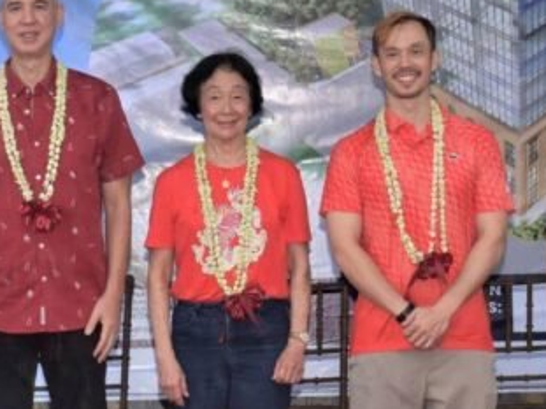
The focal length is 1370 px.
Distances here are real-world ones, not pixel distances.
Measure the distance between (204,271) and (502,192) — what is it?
30.4 inches

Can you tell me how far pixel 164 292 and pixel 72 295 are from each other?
26 centimetres

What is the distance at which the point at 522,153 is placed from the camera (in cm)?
439

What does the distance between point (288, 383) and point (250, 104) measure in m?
0.73

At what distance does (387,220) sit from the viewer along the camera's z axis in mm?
3480

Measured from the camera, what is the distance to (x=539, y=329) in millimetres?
4374

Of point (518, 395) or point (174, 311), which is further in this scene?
point (518, 395)

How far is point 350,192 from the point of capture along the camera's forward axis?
3.51m

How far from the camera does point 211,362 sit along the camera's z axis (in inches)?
135

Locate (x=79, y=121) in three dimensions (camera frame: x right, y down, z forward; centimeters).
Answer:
(-49, -21, 348)

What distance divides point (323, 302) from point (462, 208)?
979mm

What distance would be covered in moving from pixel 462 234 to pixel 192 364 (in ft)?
2.47

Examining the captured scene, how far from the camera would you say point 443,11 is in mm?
4369

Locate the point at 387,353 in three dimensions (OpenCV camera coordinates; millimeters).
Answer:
(284, 373, 3435)

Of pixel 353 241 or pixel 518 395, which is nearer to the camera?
pixel 353 241

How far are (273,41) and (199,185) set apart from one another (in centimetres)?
99

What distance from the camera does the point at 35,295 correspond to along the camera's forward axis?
3.34 meters

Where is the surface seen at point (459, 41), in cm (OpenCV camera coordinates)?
(58, -51, 440)

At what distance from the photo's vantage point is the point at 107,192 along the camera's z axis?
354cm

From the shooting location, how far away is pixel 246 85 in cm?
355

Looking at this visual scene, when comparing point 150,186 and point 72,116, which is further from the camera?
point 150,186
